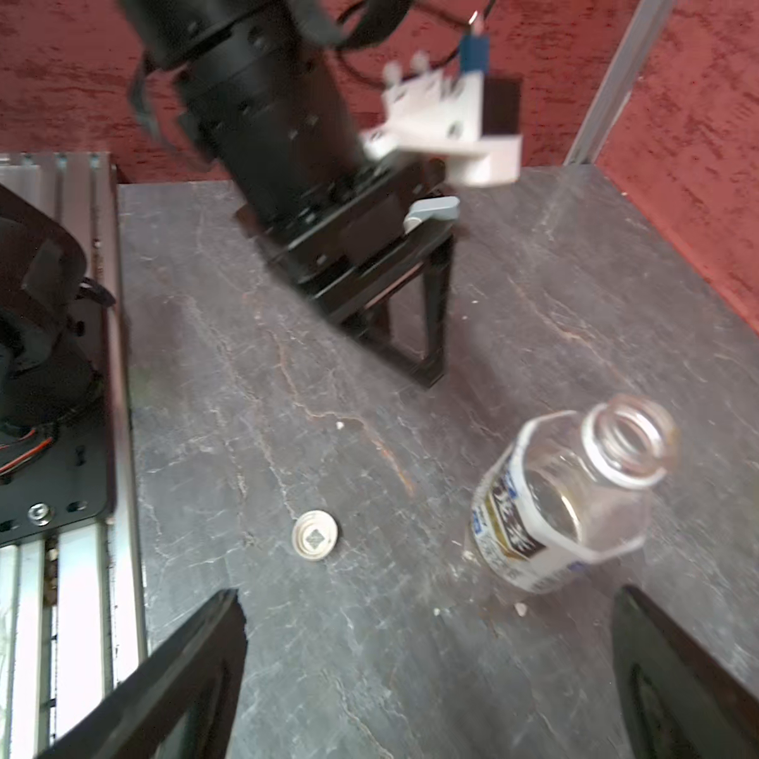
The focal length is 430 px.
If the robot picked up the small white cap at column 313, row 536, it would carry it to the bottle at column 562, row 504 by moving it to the right in the frame.
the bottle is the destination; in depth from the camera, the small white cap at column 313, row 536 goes closer
